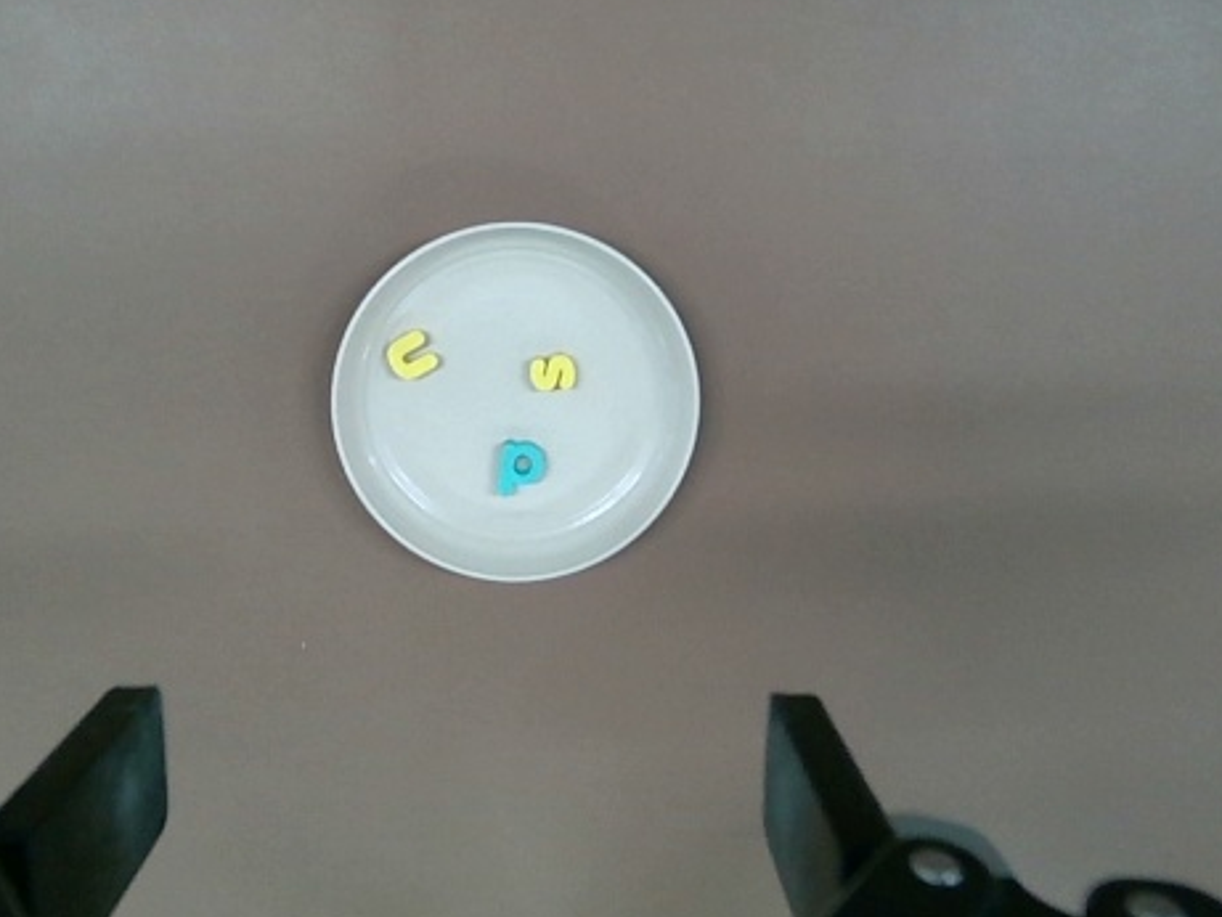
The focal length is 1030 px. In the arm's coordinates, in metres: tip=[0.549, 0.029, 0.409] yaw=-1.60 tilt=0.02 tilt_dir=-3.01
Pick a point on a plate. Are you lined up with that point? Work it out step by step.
Plate: at (515, 393)
Spot straight below the gripper: (512, 352)
Offset right in the image ≈ 0.002 m
Offset up in the image ≈ -0.023 m
Image right, in the arm's axes = (cos(yaw), sin(yaw)) = (cos(-1.60), sin(-1.60)) = (-0.029, -1.000)
Image up, in the arm's axes = (-sin(yaw), cos(yaw)) = (1.000, -0.029)
Move = offset right × image right + offset up × image up = 0.002 × (-0.029, -1.000) + (-0.023) × (1.000, -0.029) = (-0.023, -0.001) m
Goal = tip + move = (0.549, 0.029) + (-0.023, -0.001) = (0.526, 0.028) m
Distance to move = √((-0.023)² + (-0.001)²) = 0.023 m
Lined up (within 0.02 m)? 0.023 ≥ 0.02, so no
